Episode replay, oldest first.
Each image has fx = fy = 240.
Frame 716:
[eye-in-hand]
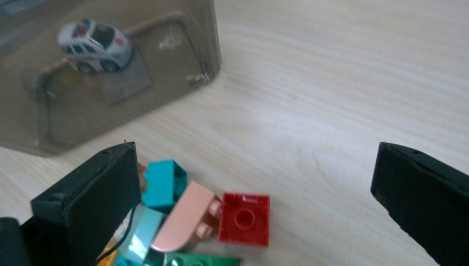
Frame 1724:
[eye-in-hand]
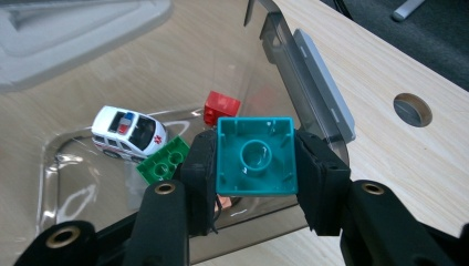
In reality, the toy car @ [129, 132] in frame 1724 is 1.7 in wide.
